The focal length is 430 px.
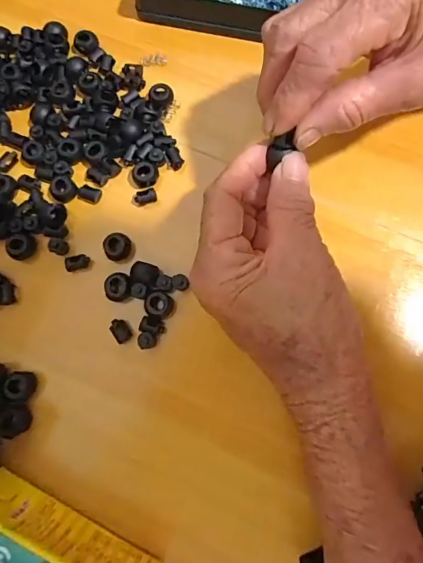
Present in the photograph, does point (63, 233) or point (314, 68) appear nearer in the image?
point (314, 68)

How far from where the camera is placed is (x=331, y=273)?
189 millimetres

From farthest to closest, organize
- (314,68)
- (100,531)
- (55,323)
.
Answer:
(55,323), (100,531), (314,68)

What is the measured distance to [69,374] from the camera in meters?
0.285

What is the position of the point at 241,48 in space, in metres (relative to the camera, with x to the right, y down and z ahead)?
(0.023, -0.180, 0.303)

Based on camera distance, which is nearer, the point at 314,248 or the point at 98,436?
the point at 314,248

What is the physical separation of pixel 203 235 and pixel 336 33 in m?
0.107

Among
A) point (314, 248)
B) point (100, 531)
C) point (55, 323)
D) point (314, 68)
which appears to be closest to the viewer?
point (314, 68)

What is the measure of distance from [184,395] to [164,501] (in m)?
0.056

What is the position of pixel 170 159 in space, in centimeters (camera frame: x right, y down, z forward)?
(-2.8, -8.6, 28.6)

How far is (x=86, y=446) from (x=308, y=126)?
0.731 feet

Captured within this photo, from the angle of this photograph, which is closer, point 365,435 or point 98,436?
point 365,435

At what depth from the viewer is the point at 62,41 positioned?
0.300 meters

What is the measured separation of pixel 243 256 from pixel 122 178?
0.138 metres

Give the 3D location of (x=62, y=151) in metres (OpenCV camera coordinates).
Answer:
(-0.101, -0.091, 0.286)

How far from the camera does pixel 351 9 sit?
0.159 metres

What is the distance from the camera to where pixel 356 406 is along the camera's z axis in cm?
19.2

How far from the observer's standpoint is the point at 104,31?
1.019 ft

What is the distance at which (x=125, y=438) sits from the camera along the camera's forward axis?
27.7 centimetres

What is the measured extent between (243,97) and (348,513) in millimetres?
250

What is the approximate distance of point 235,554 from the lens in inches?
10.52

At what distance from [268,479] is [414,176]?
0.210 m

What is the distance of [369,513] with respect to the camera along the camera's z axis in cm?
19.1
